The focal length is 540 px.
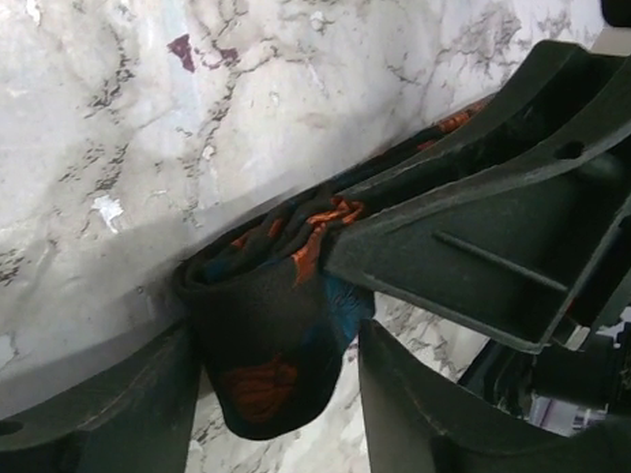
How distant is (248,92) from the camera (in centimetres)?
16.0

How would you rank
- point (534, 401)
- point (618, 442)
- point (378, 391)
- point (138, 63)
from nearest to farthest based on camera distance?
point (618, 442), point (378, 391), point (138, 63), point (534, 401)

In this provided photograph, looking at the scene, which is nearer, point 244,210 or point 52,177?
point 52,177

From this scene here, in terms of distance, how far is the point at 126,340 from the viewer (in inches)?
5.24

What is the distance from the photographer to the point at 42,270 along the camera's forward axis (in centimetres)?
11.4

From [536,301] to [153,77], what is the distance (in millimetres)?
137

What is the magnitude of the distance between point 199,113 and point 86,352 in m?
0.068

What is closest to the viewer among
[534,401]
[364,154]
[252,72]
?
[252,72]

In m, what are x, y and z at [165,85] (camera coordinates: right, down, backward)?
(-0.038, -0.038, -0.136)

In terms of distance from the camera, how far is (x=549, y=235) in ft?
0.573

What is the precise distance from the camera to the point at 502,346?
404 mm

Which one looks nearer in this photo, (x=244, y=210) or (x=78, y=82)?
(x=78, y=82)

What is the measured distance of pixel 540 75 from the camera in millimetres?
198

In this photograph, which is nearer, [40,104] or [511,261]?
[40,104]

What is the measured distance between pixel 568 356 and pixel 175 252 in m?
0.377

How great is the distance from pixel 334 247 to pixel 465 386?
0.238 meters

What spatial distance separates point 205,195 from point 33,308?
0.055 meters

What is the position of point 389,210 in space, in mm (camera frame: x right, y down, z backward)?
(22, -8, -162)

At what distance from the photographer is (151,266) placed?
0.137 m

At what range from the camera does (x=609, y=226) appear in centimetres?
16.8

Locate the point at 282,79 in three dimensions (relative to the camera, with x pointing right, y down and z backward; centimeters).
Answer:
(-1.1, -5.0, -17.2)

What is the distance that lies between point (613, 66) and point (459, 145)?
5.8 centimetres

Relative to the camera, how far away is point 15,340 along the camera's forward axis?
11.0cm
